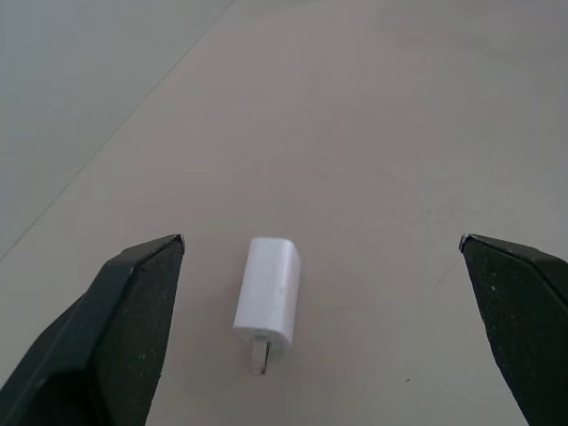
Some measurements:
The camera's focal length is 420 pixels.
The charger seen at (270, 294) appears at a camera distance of 19.0 cm.
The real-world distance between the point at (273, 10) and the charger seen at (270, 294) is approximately 27.7 cm.
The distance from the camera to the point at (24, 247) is 26.1 cm.
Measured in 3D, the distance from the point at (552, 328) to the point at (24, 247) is 28.4 cm.
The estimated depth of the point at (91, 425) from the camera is 6.2 cm.
